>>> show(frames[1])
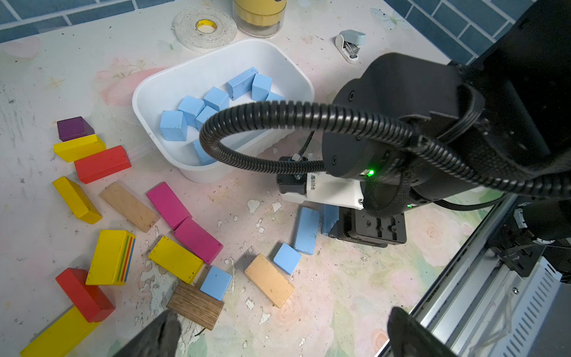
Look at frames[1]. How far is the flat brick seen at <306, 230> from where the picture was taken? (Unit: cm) 30.6 centimeters.
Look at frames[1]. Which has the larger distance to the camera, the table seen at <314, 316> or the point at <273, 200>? The point at <273, 200>.
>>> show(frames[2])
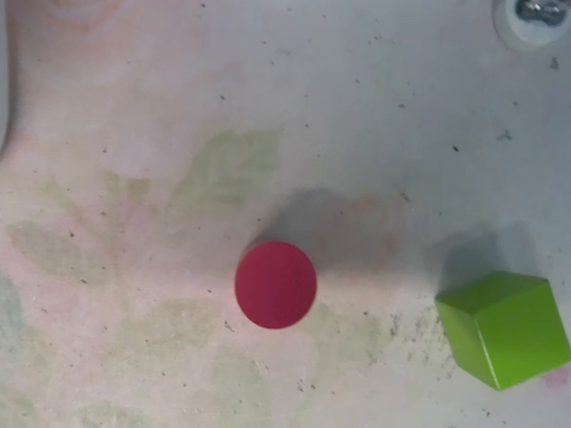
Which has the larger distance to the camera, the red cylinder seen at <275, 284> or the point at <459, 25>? The point at <459, 25>.
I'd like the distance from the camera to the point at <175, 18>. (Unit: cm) 17.9 centimeters.
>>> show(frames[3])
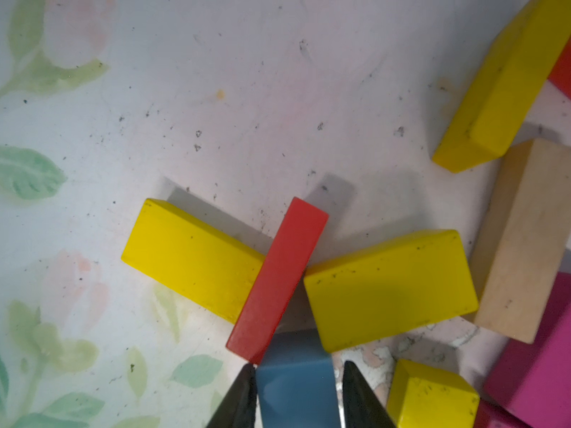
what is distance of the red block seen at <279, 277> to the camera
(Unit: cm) 8.9 centimeters.
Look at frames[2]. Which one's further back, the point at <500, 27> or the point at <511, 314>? The point at <500, 27>.
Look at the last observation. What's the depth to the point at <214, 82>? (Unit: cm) 12.1 centimeters.
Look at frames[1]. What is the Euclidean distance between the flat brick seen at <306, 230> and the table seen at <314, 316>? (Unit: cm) 10.5 centimeters.
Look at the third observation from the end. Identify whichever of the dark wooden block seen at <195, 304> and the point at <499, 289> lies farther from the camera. The point at <499, 289>.
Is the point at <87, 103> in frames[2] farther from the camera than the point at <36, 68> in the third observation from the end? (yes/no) No.
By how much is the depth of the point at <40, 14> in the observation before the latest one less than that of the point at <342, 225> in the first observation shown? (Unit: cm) 9.2 centimeters.
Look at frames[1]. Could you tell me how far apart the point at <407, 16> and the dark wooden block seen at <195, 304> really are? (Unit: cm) 85.7 centimeters.
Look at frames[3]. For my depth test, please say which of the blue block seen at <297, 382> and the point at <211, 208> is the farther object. The point at <211, 208>.
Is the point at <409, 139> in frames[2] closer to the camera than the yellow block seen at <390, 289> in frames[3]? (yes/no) No.
